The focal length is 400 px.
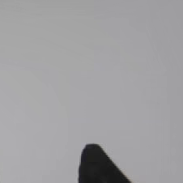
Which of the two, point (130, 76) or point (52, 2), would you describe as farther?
point (52, 2)

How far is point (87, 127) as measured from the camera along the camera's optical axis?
0.364 metres

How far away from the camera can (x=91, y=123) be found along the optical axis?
36.8 centimetres

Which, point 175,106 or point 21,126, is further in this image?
point 175,106

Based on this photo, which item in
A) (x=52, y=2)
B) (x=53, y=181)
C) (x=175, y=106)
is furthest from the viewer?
(x=52, y=2)

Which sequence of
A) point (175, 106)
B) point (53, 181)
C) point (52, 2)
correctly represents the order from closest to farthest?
1. point (53, 181)
2. point (175, 106)
3. point (52, 2)

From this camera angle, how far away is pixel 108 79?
1.305 ft

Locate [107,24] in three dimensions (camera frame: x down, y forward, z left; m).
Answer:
(-0.073, 0.439, -0.017)

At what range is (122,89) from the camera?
0.394 m

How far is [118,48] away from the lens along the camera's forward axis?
16.63 inches

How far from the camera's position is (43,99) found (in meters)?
0.374

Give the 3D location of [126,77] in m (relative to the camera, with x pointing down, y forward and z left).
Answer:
(-0.014, 0.403, -0.035)

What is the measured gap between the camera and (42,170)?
335mm

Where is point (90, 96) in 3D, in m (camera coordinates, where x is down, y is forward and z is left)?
(0.005, 0.384, 0.001)

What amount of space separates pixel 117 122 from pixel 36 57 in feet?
0.347

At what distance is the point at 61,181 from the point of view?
333 mm

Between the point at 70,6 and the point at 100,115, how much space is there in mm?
142

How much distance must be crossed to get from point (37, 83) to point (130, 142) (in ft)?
0.343

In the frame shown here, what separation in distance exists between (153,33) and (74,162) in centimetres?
17.7

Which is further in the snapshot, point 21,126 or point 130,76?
point 130,76

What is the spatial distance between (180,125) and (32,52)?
15.9cm

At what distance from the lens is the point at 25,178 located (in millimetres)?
329

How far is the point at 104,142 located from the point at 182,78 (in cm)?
11.2
